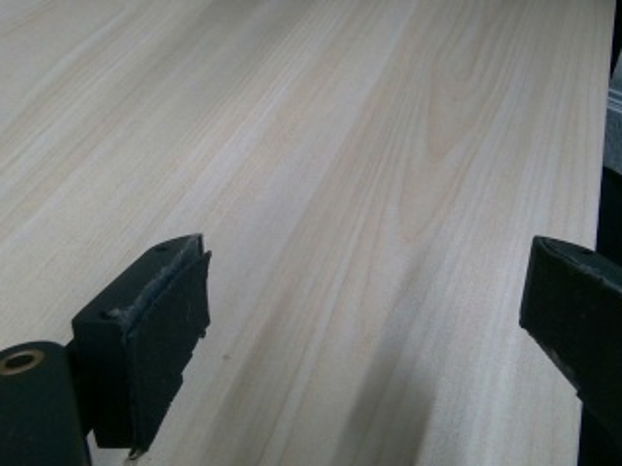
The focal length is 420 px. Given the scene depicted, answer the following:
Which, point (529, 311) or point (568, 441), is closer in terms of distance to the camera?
point (529, 311)

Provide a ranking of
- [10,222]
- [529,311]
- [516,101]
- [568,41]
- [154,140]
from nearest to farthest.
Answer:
1. [529,311]
2. [10,222]
3. [154,140]
4. [516,101]
5. [568,41]

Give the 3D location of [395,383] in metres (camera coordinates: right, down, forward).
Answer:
(0.026, 0.046, 0.126)

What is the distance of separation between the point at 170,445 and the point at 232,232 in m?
0.07

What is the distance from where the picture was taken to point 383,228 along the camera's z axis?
0.15 m

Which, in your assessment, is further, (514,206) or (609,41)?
(609,41)

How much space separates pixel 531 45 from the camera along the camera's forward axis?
21.4 cm

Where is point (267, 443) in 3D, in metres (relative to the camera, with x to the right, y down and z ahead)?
(-0.012, 0.058, 0.116)

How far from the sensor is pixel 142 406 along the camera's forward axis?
0.07m

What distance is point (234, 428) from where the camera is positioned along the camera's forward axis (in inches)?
4.64

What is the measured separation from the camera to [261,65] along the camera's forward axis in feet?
0.62

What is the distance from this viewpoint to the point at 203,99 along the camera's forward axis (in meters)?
0.18

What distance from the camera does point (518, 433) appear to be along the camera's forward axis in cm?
12.1

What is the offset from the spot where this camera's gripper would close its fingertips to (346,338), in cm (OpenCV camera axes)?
(-0.3, 2.6, 1.9)

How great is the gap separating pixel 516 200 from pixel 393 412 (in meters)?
0.10

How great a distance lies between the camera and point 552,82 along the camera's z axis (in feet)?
0.66

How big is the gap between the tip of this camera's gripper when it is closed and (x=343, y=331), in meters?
0.03

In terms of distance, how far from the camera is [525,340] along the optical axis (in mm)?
135

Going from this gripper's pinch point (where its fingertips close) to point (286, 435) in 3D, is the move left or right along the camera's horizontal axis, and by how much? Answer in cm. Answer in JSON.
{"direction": "left", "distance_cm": 2.1}

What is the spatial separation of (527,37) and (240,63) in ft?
0.50

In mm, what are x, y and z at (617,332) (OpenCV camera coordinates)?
(51, 17, 68)

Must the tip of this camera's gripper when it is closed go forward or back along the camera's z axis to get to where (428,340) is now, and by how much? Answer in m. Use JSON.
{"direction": "forward", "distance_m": 0.021}

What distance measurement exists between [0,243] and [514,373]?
170 mm

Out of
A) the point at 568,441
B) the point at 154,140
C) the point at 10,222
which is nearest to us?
the point at 568,441

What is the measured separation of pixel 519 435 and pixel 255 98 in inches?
6.15

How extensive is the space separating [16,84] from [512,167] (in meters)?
0.20

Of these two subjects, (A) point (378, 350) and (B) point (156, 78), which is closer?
(A) point (378, 350)
